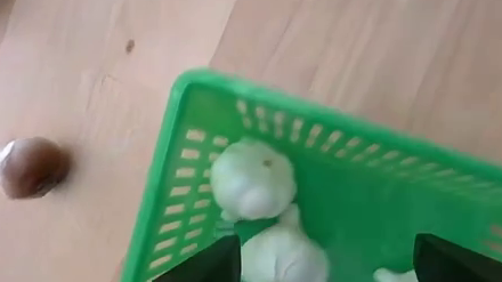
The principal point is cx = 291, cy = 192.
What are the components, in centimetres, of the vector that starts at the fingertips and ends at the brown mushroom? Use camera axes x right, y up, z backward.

(-12.3, 3.0, -4.7)

